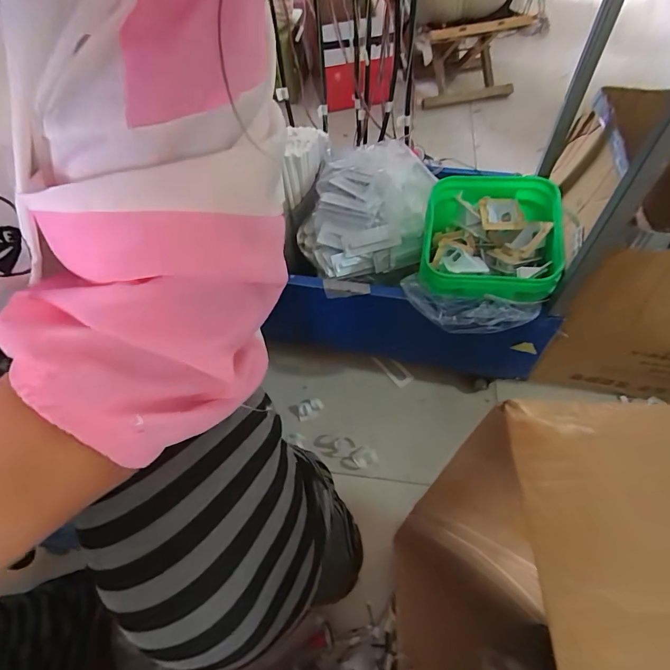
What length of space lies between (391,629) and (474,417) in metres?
0.389

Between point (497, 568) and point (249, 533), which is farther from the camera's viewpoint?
point (497, 568)

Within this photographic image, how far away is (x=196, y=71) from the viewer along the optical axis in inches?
6.37

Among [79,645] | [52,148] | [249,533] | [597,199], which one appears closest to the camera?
[52,148]

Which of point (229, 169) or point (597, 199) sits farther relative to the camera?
point (597, 199)

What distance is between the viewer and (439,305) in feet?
2.049

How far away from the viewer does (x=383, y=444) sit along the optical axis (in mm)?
903

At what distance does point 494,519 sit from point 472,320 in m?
0.302

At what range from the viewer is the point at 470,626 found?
566 mm

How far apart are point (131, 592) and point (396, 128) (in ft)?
2.925

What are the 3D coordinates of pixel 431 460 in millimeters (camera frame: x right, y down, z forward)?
(199, 258, 826)

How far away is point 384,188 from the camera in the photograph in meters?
0.677

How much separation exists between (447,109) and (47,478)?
167.3cm

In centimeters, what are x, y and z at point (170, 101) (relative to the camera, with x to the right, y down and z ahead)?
(-6.5, -9.3, 15.9)

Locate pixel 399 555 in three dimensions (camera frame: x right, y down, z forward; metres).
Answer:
(0.103, 0.352, 0.643)

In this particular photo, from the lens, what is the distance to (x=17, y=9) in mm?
133

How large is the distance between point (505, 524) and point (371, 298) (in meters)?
0.628

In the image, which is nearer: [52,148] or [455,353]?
[52,148]

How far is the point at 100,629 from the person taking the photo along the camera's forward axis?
0.582 m

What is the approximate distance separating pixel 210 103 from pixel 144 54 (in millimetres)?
29

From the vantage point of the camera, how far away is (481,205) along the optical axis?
26.33 inches

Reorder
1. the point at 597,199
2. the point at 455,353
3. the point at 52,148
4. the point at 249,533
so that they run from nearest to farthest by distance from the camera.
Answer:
the point at 52,148 → the point at 249,533 → the point at 597,199 → the point at 455,353

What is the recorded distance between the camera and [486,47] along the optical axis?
143.2cm
